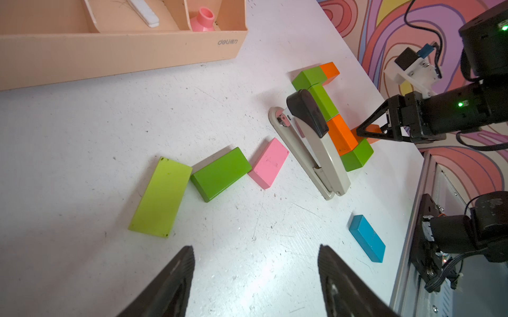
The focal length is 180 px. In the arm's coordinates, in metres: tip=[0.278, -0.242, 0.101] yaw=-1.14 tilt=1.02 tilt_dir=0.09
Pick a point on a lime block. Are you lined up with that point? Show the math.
Lime block: at (160, 197)
Going straight down, the gripper lands at: (209, 254)
Gap right in the picture ≈ -0.050 m
Gap up in the picture ≈ 0.040 m
Picture right, in the arm's axes = (cos(yaw), sin(yaw)) = (cos(-1.14), sin(-1.14)) = (0.418, -0.909)
Picture up, in the arm's axes = (-sin(yaw), cos(yaw)) = (0.909, 0.418)
Move = gap right × picture right + gap up × picture up = -0.050 × (0.418, -0.909) + 0.040 × (0.909, 0.418) = (0.015, 0.062) m
Target = tip + move = (0.278, -0.242) + (0.015, 0.062) = (0.293, -0.180) m
Length of the move = √(0.015² + 0.062²) = 0.064 m
Lined up (within 0.02 m)? 0.064 ≥ 0.02, so no
